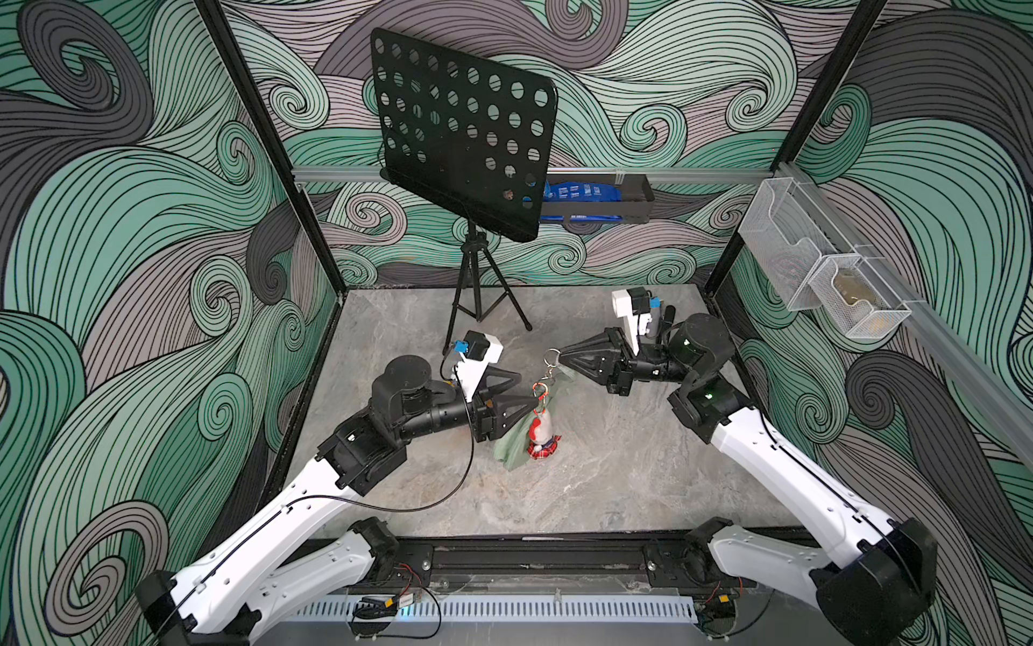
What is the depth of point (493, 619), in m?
0.695
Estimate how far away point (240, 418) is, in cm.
82.0
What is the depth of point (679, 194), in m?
1.025
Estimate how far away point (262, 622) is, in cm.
46.3
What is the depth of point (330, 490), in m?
0.444
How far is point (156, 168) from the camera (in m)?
0.628
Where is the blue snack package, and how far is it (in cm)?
(565, 191), 93.8 cm
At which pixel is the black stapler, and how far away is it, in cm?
(667, 320), 110.3 cm
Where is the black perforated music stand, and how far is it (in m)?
(475, 137), 0.682 m
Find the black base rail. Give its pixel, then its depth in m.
(610, 562), 0.759 m
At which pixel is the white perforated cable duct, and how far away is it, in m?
(660, 607), 0.709 m
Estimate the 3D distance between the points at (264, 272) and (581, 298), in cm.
85.1
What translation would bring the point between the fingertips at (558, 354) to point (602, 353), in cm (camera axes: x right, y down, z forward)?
6.1, -0.3, -2.7
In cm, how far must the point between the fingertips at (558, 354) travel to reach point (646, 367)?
12.7
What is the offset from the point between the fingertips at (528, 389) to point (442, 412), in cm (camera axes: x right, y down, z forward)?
-12.1, 1.8, -7.2
